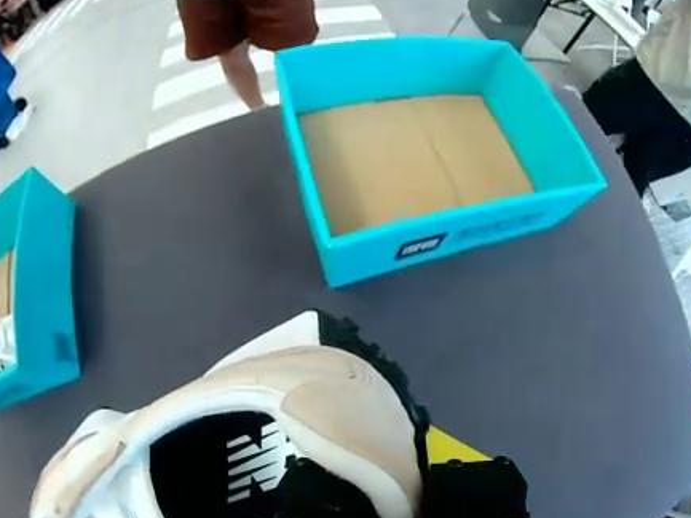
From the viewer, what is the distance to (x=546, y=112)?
16.00 inches

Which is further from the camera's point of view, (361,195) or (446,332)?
(361,195)

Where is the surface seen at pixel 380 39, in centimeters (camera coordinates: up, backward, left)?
(31.3, -40.0, -3.4)

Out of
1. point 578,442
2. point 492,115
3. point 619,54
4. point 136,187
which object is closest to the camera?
point 578,442

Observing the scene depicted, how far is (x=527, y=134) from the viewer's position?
465 millimetres

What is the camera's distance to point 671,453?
0.32 m

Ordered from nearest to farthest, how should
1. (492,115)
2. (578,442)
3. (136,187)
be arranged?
1. (578,442)
2. (136,187)
3. (492,115)

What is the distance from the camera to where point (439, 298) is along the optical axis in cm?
42.2

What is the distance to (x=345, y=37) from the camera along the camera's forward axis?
1.77 meters

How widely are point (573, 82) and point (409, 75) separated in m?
2.28

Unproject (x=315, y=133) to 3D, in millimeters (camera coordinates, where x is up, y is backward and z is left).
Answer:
(196, -499, 52)

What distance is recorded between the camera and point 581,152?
364 mm

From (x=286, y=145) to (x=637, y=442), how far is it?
768mm

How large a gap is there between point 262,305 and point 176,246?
0.525 feet

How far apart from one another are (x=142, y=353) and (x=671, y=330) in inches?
35.79

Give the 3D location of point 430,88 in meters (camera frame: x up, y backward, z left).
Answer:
(0.303, -0.521, -0.133)

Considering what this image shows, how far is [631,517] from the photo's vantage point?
0.29 meters

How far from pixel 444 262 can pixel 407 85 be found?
1.010 ft

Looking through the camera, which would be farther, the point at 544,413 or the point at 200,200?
the point at 200,200

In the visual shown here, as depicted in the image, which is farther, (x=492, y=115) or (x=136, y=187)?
(x=492, y=115)

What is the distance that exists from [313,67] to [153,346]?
0.43 meters

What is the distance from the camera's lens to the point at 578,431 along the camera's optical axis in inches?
14.06

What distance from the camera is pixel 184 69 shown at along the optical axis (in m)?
1.65
